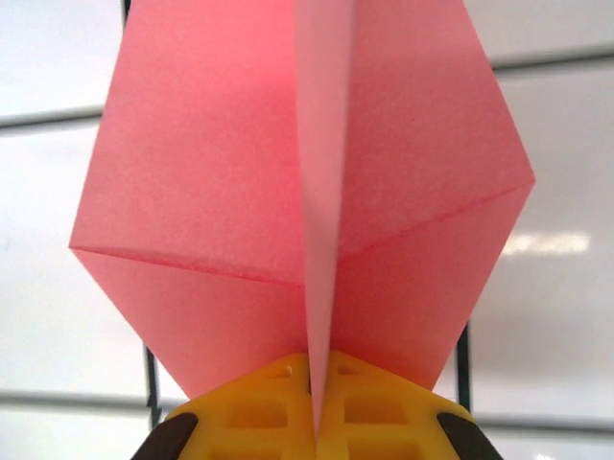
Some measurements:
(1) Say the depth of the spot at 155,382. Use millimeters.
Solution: 127 mm
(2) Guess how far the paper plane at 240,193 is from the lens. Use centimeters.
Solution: 6.7 cm
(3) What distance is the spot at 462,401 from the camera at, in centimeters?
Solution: 10.9 cm
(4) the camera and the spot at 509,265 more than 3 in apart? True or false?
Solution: true
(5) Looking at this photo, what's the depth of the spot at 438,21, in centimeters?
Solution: 7.3 cm
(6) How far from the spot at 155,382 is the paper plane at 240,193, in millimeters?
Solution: 92 mm
